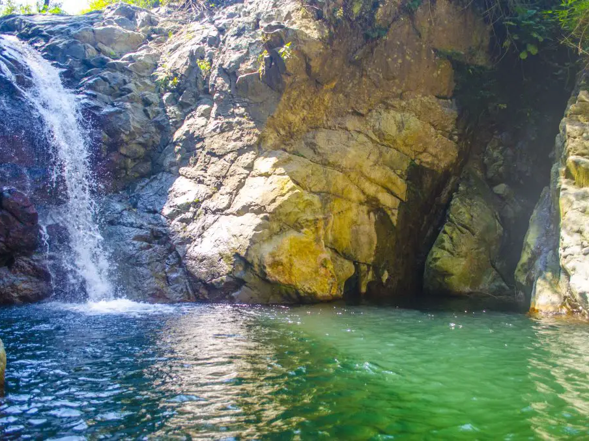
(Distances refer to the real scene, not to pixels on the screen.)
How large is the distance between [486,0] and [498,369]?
1211 centimetres

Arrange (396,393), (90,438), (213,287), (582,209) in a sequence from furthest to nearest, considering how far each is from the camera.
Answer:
1. (213,287)
2. (582,209)
3. (396,393)
4. (90,438)

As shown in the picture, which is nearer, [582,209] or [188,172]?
[582,209]

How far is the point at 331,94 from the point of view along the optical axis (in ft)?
42.3

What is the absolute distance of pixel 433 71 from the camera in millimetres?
12989

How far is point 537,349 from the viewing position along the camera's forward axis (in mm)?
6059

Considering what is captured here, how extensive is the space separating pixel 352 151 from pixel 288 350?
287 inches

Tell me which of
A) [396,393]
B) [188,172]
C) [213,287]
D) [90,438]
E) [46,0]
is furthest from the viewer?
[46,0]

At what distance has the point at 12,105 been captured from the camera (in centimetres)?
1220

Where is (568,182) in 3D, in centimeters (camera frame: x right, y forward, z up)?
(626, 936, 87)

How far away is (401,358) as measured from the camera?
18.9 ft

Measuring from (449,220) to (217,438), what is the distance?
10.6 m

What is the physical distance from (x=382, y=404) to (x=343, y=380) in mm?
799

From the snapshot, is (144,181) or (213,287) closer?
(213,287)

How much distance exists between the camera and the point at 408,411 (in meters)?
4.01

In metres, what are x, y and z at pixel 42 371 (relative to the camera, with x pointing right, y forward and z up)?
(-3.04, 5.18, -1.83)

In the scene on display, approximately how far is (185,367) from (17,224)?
7599 mm

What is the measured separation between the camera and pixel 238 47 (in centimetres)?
1373

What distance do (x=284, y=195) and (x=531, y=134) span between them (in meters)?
8.26

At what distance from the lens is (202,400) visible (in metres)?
4.32

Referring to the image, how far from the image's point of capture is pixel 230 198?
11.8 m

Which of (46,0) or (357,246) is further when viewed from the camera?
(46,0)

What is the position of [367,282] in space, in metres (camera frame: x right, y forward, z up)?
(2.08, 11.79, -1.76)
